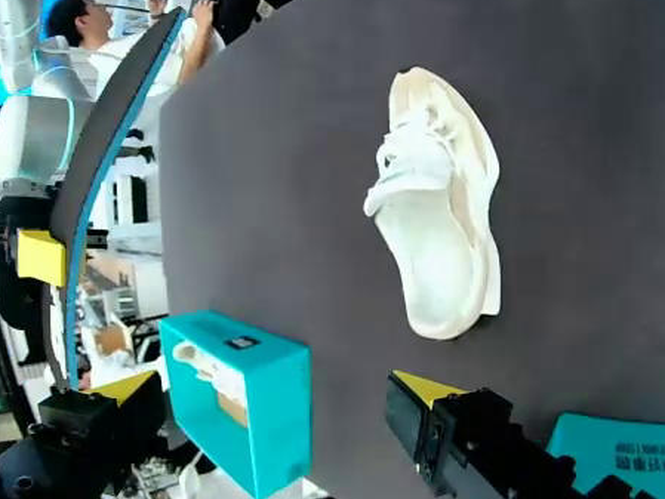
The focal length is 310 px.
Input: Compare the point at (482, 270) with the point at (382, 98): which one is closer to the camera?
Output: The point at (482, 270)
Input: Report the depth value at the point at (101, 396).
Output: ~2.4 in
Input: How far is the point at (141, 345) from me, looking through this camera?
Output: ~66.6 in
